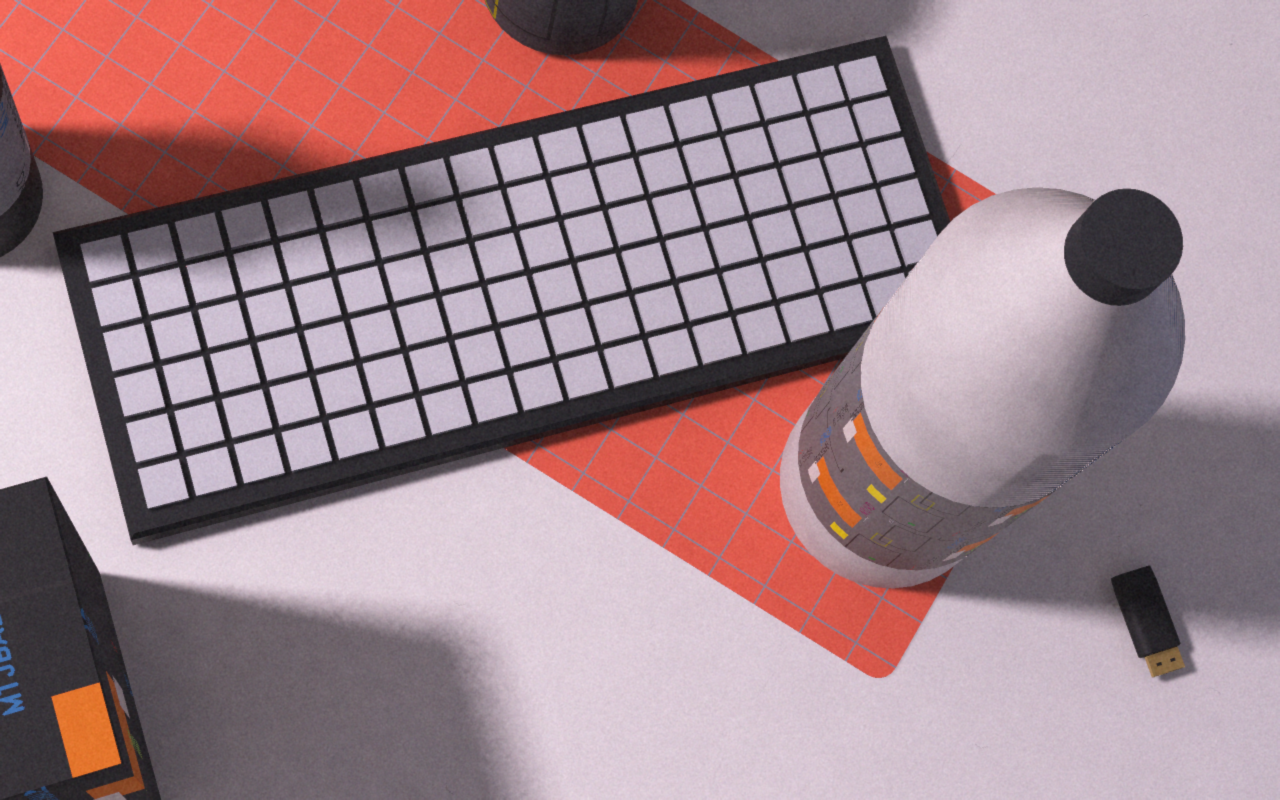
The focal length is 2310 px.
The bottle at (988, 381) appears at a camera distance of 70.4 centimetres.
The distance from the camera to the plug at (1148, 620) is 93.9 centimetres.
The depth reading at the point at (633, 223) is 94.8 centimetres.
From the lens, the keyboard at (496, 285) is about 93.4 centimetres away.
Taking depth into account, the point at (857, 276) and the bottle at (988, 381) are 25.5 centimetres apart.
